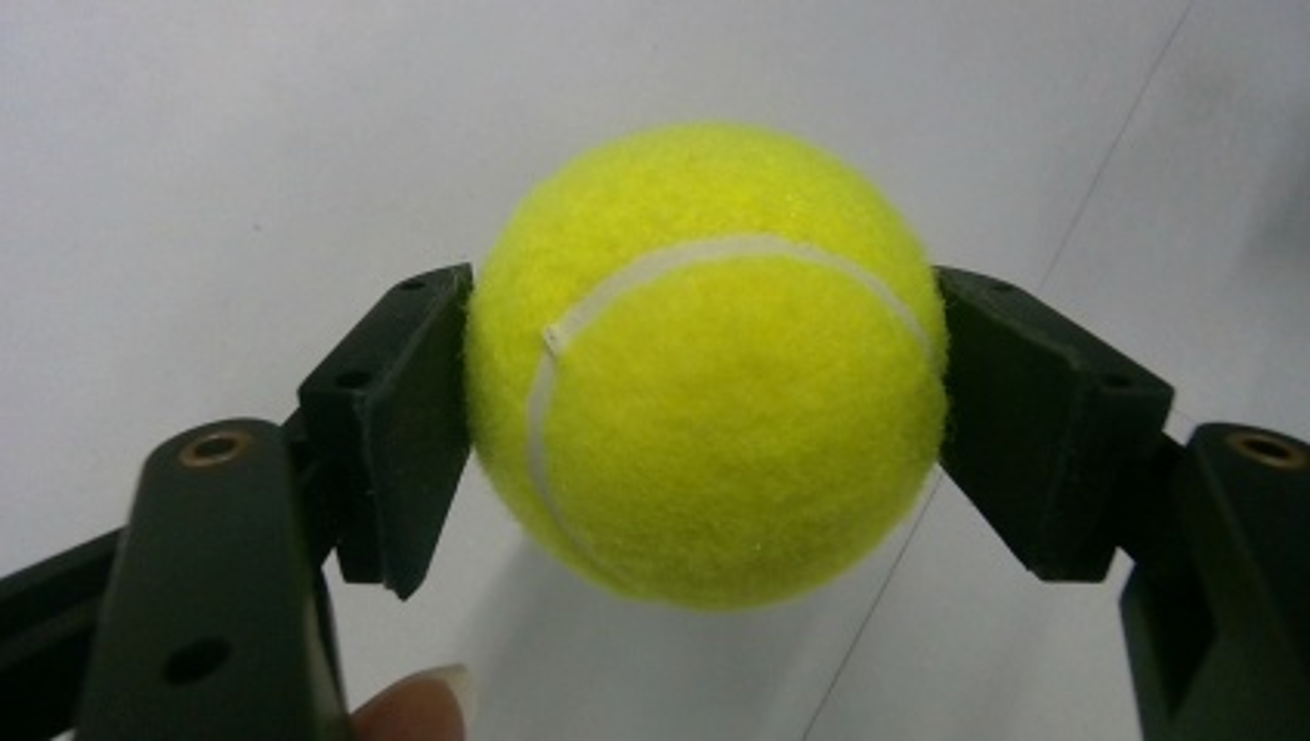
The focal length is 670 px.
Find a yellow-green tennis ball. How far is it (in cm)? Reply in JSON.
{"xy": [705, 359], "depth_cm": 8.0}
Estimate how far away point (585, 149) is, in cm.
19.8
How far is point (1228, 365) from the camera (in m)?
0.195
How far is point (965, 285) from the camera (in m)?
0.101
